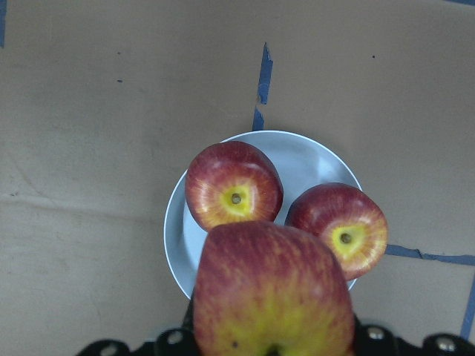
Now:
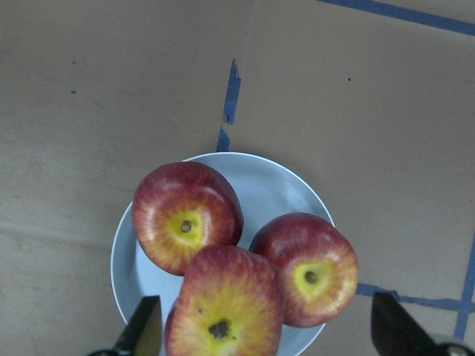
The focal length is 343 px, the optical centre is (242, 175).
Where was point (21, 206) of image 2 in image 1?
[79, 187]
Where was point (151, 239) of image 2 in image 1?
[206, 210]
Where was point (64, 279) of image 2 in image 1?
[121, 251]
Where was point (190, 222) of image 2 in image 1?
[239, 195]
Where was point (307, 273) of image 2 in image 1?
[343, 234]
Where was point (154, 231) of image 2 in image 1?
[209, 204]
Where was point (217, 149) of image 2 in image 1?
[252, 128]
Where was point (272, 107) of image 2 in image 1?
[302, 86]
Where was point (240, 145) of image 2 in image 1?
[274, 123]
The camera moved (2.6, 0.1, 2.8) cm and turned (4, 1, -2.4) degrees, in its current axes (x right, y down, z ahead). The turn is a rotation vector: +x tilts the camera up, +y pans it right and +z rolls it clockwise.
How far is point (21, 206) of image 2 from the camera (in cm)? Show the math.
Same point in image 1: (79, 187)
Lens distortion: small
Without the rotation = (79, 187) rotated by (-4, -1, 2.4) degrees = (70, 204)
Parallax in x = 70 - 21 = 49 px
Pixels from centre = 70 - 242 = -172 px
Depth = (focal length · move right - pixels from centre · move ahead) / parallax = (343 · 2.6 - (-172) · 2.8) / 49 = (891.8 - (-481.6)) / 49 = 1373.4 / 49 = 28.0 cm
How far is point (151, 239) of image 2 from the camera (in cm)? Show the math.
Same point in image 1: (206, 210)
Lens distortion: small
Without the rotation = (206, 210) rotated by (-4, -1, 2.4) degrees = (198, 233)
Parallax in x = 198 - 151 = 47 px
Pixels from centre = 198 - 242 = -44 px
Depth = (focal length · move right - pixels from centre · move ahead) / parallax = (343 · 2.6 - (-44) · 2.8) / 47 = (891.8 - (-123.2)) / 47 = 1015 / 47 = 21.6 cm
